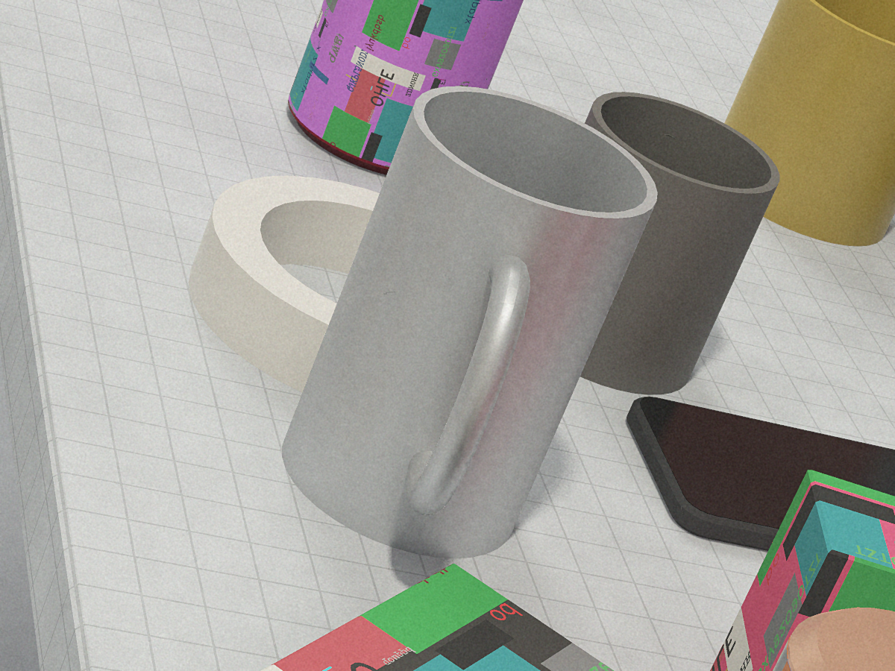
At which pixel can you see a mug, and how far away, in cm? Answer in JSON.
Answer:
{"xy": [462, 319], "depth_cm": 74.9}

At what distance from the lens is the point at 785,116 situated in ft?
3.550

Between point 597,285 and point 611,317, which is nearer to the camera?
point 597,285

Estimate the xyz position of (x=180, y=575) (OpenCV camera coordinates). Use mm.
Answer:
(-69, 62, 730)

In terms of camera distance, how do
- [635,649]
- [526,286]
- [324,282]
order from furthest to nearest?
[324,282] > [635,649] > [526,286]

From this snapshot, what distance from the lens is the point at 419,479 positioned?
0.740 meters

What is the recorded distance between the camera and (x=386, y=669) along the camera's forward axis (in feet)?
2.192

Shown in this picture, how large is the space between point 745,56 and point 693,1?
0.178 ft

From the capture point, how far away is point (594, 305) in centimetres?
76.0

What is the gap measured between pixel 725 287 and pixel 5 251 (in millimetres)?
231

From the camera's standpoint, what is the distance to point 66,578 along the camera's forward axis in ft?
2.344

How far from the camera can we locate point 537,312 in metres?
0.749

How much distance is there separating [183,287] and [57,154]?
0.081m

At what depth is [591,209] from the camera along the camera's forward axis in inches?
31.29

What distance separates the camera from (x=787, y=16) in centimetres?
108.1

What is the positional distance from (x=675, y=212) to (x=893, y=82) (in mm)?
211

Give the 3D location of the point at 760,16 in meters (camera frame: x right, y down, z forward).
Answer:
(0.146, -0.149, 1.317)

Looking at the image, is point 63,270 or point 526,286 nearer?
point 526,286
